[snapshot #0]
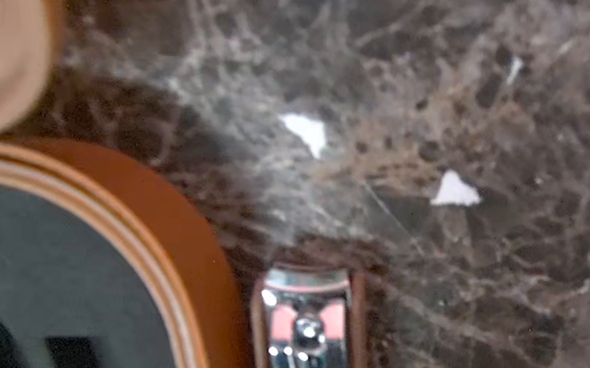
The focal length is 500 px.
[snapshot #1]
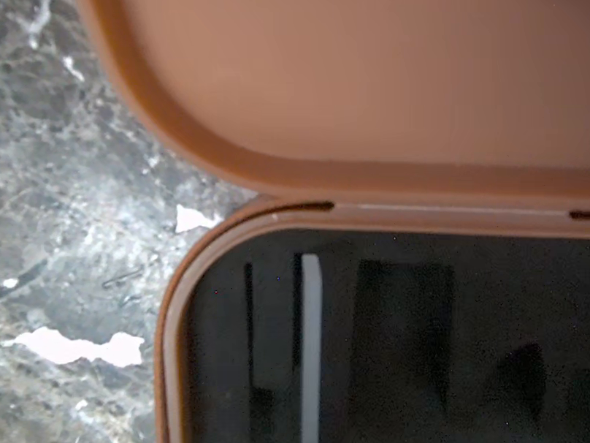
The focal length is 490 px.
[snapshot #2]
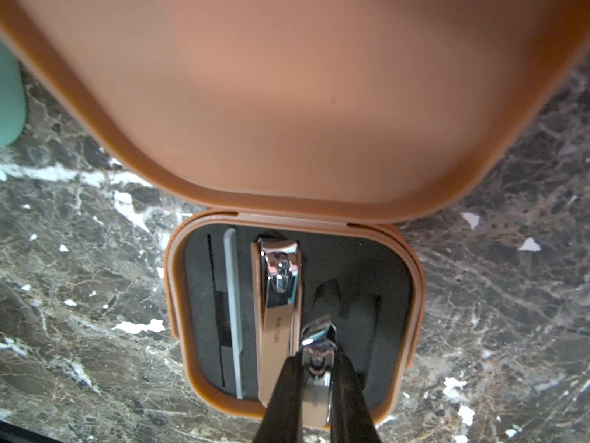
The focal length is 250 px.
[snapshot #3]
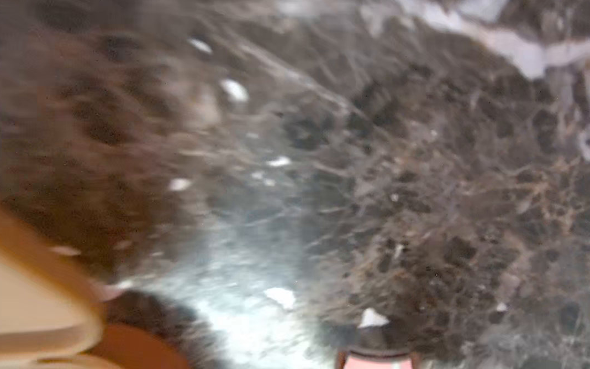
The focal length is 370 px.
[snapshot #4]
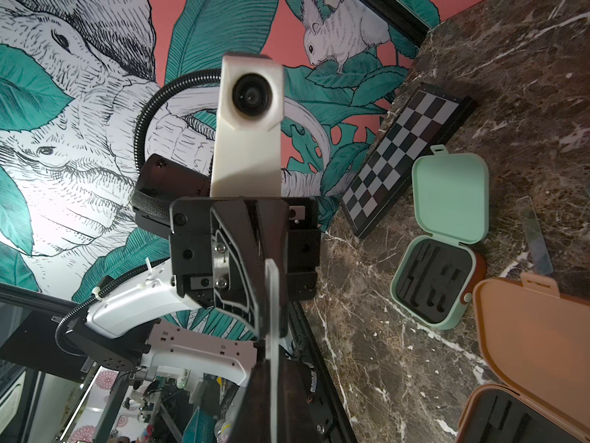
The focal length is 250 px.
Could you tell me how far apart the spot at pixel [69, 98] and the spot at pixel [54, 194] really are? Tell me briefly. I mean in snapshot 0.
It comes to 25 millimeters.
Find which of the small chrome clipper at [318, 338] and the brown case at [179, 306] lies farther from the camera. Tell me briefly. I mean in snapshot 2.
The brown case.
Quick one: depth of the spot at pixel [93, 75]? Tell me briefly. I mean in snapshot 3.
Estimated at 115 millimeters.
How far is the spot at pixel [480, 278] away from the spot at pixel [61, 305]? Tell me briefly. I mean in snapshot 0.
71 millimeters
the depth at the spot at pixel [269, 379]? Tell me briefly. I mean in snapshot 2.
Looks like 123 millimeters.
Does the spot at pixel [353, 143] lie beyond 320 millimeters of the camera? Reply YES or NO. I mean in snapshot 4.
YES
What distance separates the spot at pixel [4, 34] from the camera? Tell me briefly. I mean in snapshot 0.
Around 88 millimeters.
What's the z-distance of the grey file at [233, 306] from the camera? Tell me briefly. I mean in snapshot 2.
Somewhere near 115 millimeters.
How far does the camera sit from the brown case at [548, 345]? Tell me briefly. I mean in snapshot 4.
Roughly 217 millimeters.
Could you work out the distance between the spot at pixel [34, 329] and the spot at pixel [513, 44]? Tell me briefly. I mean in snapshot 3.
Around 140 millimeters, point to point.
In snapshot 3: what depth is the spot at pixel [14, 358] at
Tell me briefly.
It's 110 millimeters away.
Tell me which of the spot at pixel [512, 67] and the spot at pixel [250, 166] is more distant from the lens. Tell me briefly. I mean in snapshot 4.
I'd go with the spot at pixel [512, 67].
